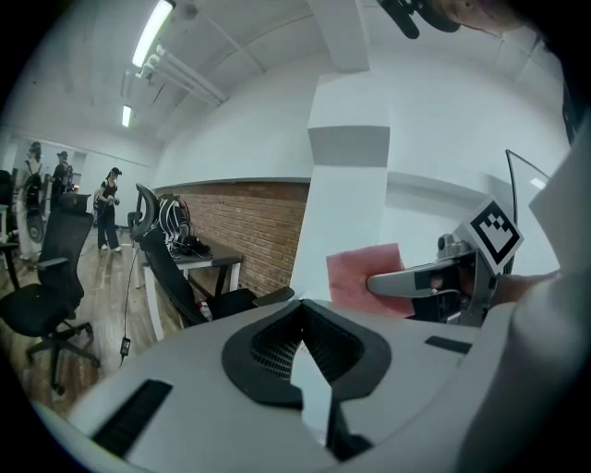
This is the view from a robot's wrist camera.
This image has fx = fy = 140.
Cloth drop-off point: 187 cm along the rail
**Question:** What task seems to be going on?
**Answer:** Handling a cloth with two grippers

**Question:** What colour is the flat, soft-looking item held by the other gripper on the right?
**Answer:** It is pink.

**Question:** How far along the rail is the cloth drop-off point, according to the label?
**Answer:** The label puts the drop-off point at 187 cm along the rail.

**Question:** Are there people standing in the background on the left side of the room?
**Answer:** Yes, there are people standing in the background on the left.

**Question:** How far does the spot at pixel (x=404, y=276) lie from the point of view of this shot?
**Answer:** 128 millimetres

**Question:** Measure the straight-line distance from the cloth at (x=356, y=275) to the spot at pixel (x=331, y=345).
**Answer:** 121 millimetres

